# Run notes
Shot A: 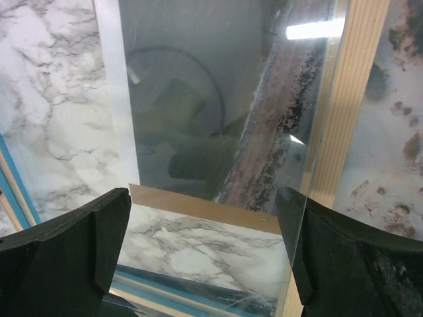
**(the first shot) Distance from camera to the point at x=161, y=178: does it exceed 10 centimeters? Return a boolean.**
true

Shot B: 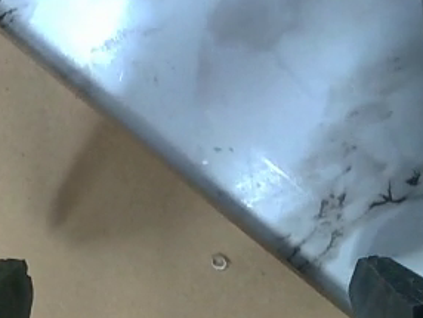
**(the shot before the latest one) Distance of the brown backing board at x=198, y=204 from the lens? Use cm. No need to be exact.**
The brown backing board at x=198, y=204 is at a depth of 22 centimeters.

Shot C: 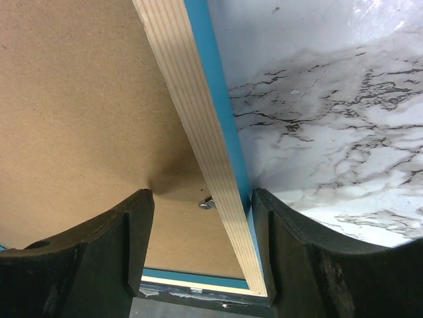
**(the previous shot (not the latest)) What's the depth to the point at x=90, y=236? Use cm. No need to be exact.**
The point at x=90, y=236 has a depth from the camera of 16 centimeters.

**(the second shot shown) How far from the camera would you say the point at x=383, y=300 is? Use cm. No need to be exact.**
Measured from the camera, the point at x=383, y=300 is 13 centimeters away.

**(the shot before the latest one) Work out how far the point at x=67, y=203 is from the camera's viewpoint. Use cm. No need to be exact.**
The camera is separated from the point at x=67, y=203 by 16 centimeters.

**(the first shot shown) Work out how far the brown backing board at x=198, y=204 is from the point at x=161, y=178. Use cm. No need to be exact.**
From the brown backing board at x=198, y=204 to the point at x=161, y=178 it is 4 centimeters.

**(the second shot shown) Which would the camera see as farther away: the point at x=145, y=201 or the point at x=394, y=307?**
As for the point at x=145, y=201 and the point at x=394, y=307, the farther away is the point at x=145, y=201.

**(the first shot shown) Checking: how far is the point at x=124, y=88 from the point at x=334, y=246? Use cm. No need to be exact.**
The actual distance between the point at x=124, y=88 and the point at x=334, y=246 is close to 17 centimeters.

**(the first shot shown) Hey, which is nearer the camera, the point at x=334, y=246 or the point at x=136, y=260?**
Of the point at x=334, y=246 and the point at x=136, y=260, the shallower in depth is the point at x=334, y=246.

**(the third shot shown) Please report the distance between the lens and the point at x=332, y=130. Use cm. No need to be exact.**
Relative to the camera, the point at x=332, y=130 sits at a depth of 11 centimeters.

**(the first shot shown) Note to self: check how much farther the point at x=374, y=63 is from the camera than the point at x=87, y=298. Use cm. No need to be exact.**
The offset in depth of the point at x=374, y=63 relative to the point at x=87, y=298 is 4 centimeters.

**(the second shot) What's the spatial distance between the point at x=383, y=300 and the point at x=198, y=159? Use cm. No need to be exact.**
The direct distance between the point at x=383, y=300 and the point at x=198, y=159 works out to 6 centimeters.

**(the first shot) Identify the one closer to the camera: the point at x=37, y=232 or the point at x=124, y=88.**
Of the point at x=37, y=232 and the point at x=124, y=88, the shallower in depth is the point at x=37, y=232.

